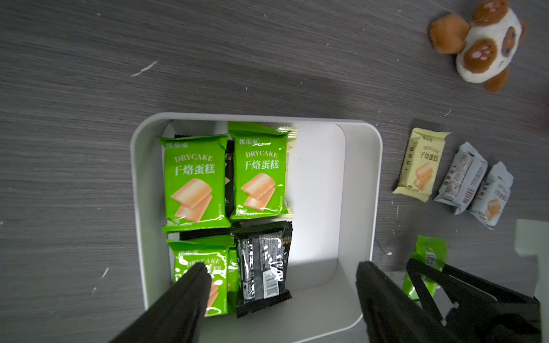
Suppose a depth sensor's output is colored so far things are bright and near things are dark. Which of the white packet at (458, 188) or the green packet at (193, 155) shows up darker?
the green packet
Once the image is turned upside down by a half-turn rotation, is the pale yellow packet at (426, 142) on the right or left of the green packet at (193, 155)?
left
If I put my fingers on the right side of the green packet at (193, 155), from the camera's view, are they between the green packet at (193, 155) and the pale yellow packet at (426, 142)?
yes
